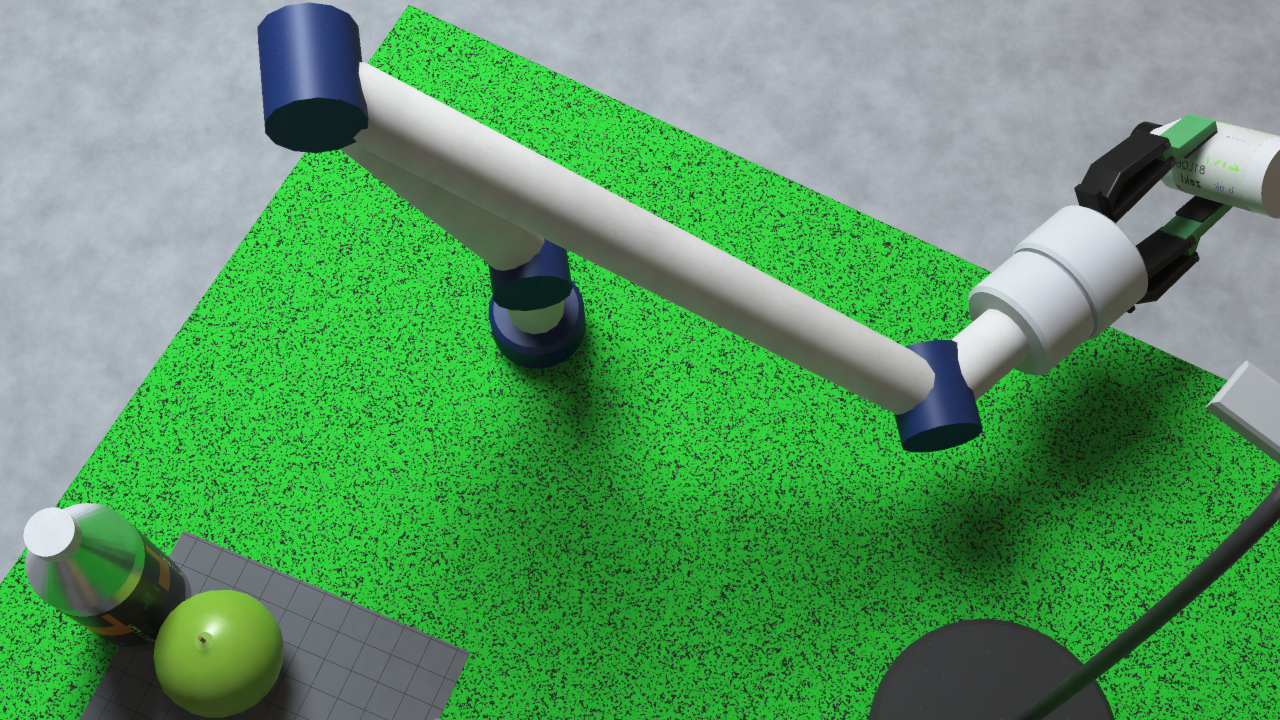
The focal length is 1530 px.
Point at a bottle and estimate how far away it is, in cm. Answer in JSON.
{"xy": [1229, 168], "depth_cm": 102.9}
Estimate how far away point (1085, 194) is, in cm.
101.7
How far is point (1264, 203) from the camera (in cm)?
101.7
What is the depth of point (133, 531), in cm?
96.5
